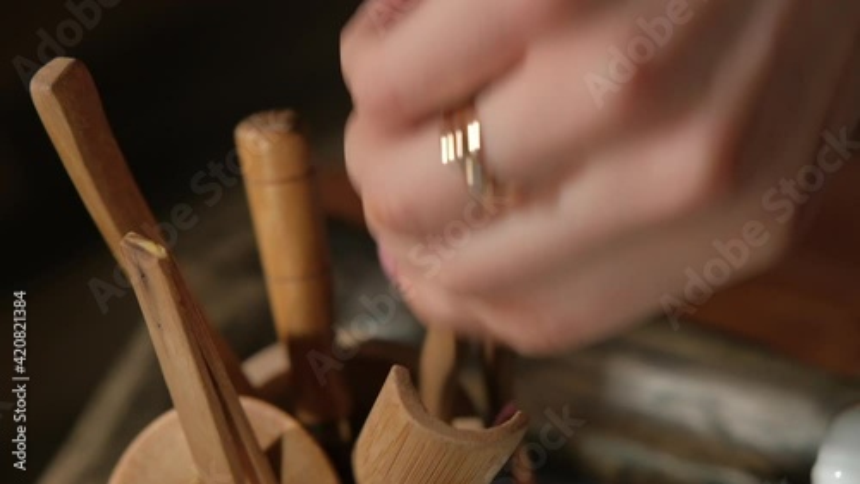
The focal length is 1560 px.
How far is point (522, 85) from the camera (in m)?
0.326
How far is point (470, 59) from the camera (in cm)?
32.9
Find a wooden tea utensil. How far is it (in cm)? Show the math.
Location: (98, 164)
Edge pixels: (43, 68), (239, 391)
Apparent size = sqrt((239 - 43)^2 + (391 - 68)^2) = 378 px
Actual size ≈ 9.5 cm
Depth = focal length * actual size / apparent size = 1560 * 9.5 / 378 = 39.2 cm
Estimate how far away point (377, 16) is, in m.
0.360
